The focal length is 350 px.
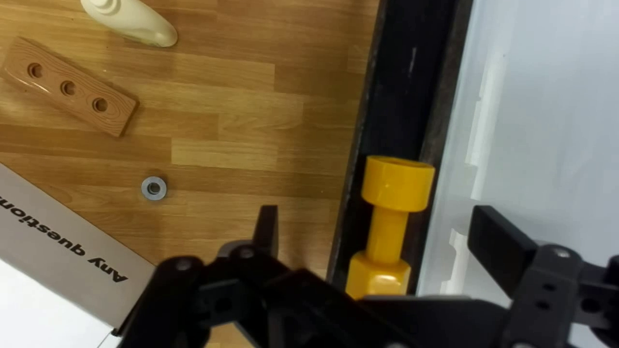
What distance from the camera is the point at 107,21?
10.66 inches

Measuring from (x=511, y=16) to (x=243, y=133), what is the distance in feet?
0.881

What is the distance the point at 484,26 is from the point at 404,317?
144 mm

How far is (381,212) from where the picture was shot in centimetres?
16.5

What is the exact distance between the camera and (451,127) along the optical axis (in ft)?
0.582

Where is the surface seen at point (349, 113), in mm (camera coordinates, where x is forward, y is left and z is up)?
(386, -44, 67)

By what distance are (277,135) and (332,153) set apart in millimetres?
64

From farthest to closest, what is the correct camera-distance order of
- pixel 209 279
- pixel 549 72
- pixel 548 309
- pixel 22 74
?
pixel 22 74, pixel 549 72, pixel 209 279, pixel 548 309

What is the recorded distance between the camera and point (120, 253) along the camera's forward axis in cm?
36.1

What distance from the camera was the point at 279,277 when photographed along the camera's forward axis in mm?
96

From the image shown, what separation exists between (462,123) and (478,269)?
2.89 inches

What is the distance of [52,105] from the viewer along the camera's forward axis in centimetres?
34.8

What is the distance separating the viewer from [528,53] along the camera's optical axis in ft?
0.538

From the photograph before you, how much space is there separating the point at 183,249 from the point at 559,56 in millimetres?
366

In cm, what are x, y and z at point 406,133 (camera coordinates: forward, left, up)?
(17.6, -4.8, 2.1)

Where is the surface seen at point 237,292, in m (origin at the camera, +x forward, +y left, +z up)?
(0.114, 0.023, -0.037)

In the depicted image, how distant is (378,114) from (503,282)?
0.089 meters

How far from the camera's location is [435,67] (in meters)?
0.172

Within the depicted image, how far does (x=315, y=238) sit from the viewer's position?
40.6cm

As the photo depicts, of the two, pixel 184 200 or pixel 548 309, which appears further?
pixel 184 200

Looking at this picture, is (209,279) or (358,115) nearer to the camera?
(209,279)

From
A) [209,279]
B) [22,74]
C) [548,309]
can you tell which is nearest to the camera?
[548,309]

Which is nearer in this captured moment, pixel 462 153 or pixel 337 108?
pixel 462 153
